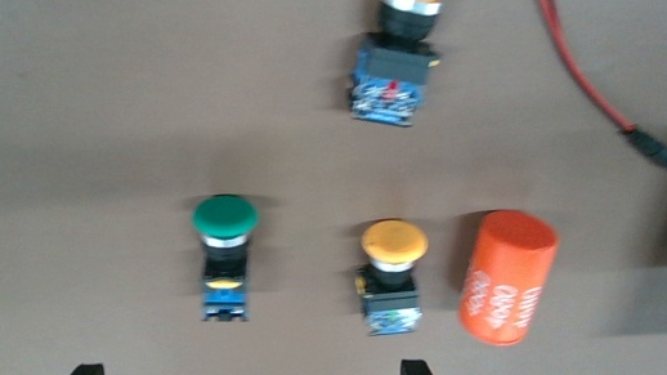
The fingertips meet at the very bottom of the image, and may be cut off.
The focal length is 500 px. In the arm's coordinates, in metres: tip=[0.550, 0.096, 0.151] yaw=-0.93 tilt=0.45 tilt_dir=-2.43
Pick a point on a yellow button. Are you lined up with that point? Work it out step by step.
Yellow button: at (392, 275)
Where the gripper would land: (259, 152)
Offset right in the picture ≈ 0.081 m
Offset up in the picture ≈ -0.077 m
Picture right, in the arm's axes = (cos(yaw), sin(yaw)) = (cos(-0.93), sin(-0.93)) = (0.598, -0.802)
Picture up, in the arm's axes = (-sin(yaw), cos(yaw)) = (0.802, 0.598)
Move = offset right * picture right + offset up * picture up = 0.081 * (0.598, -0.802) + (-0.077) * (0.802, 0.598) = (-0.013, -0.111) m
Target = tip + move = (0.550, 0.096) + (-0.013, -0.111) = (0.537, -0.015) m
Length of the move = sqrt((-0.013)^2 + (-0.111)^2) = 0.112 m
Lined up (within 0.02 m)? 0.112 >= 0.02, so no
